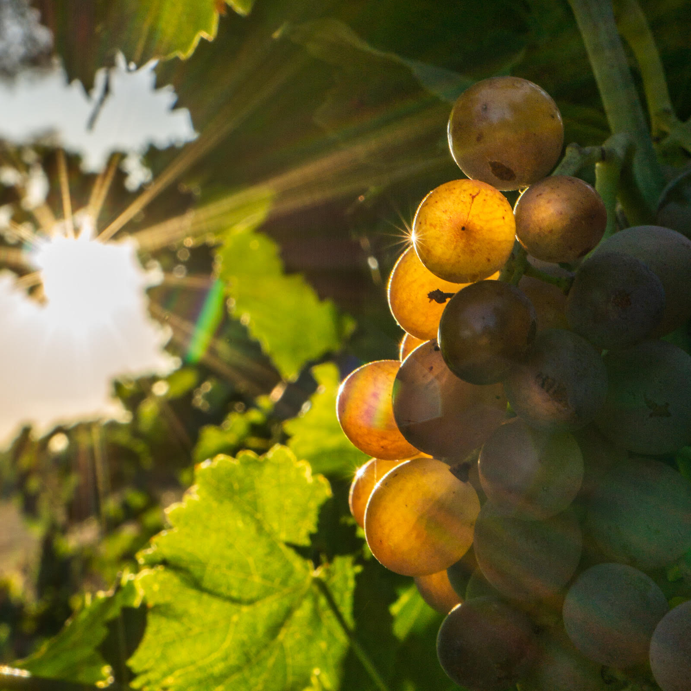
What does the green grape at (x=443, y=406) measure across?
1.5 centimetres.
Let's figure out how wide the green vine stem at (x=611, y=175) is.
0.4 centimetres.
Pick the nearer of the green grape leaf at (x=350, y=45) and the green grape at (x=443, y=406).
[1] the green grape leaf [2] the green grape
[2] the green grape
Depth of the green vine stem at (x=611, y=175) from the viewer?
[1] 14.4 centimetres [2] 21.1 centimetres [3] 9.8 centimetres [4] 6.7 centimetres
[1] 14.4 centimetres
